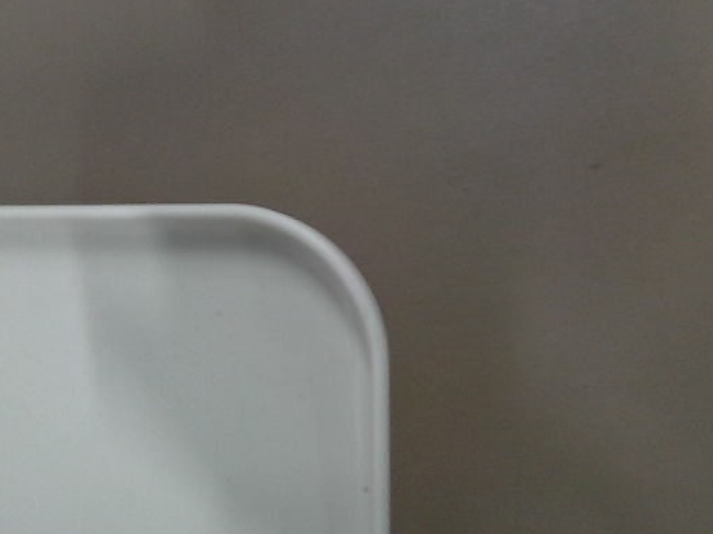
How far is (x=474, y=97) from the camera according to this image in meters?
0.289

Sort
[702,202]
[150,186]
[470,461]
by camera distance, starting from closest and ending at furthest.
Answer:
[702,202] < [470,461] < [150,186]

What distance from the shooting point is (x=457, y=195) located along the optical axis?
0.961 ft

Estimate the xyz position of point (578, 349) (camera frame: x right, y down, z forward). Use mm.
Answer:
(97, 36, 287)

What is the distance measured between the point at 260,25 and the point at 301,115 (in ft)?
0.156

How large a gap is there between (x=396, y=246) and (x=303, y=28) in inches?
4.40

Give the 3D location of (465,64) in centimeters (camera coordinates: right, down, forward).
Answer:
(4.9, -9.1, 28.9)

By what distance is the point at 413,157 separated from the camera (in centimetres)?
29.5

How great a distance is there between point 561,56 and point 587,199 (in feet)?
0.208

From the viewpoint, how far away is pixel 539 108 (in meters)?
0.285

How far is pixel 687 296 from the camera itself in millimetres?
278

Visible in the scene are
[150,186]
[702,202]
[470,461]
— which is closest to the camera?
[702,202]

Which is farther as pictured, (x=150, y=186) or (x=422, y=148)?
(x=150, y=186)

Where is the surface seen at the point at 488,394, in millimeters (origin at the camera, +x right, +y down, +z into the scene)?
(60, 58, 295)

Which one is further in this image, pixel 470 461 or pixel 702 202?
pixel 470 461

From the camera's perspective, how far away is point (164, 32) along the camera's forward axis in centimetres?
31.3

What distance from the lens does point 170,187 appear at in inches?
12.45

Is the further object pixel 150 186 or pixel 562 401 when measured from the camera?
pixel 150 186

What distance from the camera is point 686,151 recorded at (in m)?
0.276

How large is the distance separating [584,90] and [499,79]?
0.036 m

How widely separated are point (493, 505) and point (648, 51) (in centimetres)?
21.0

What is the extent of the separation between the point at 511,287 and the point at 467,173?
2.16 inches

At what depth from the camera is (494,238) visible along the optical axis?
291mm
